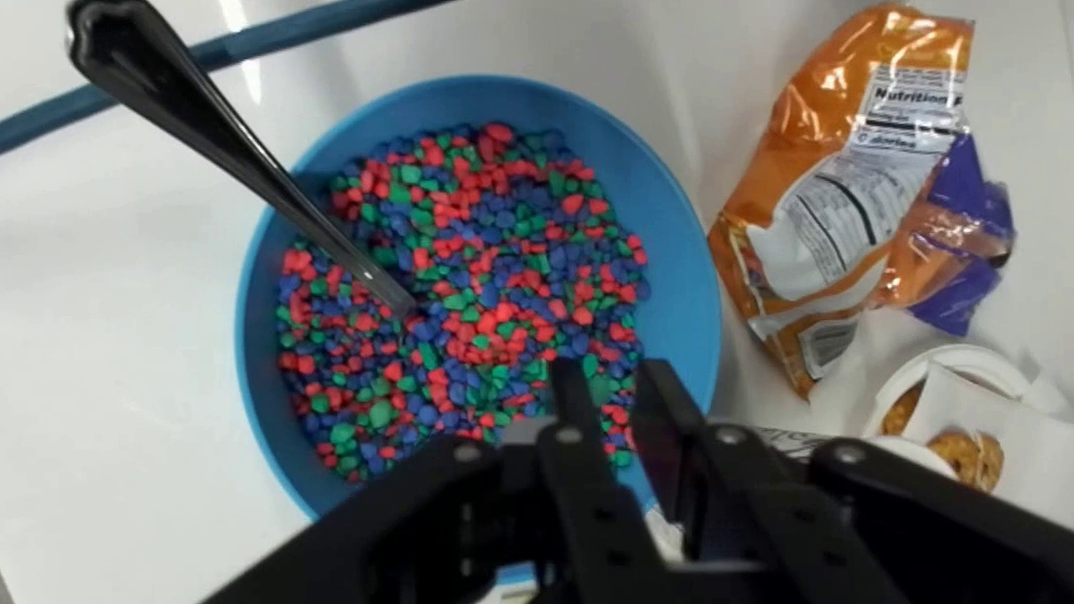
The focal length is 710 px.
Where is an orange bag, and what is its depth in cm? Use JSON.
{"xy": [868, 120], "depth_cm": 30.5}
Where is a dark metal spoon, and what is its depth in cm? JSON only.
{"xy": [126, 47], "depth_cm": 17.6}
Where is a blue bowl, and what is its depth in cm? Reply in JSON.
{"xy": [478, 100], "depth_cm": 24.4}
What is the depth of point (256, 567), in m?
0.096
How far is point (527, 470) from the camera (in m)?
0.122
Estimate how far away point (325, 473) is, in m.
0.248
